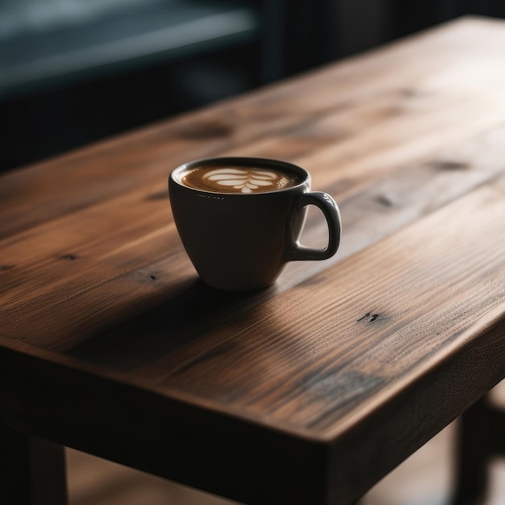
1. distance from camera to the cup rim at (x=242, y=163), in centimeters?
98.2cm
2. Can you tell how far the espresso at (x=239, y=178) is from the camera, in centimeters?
95.4cm
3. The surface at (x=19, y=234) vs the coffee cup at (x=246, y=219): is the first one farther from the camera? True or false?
True
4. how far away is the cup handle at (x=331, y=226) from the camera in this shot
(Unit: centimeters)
92.3cm
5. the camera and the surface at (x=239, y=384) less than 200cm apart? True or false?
True
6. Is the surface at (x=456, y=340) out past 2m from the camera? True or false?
False
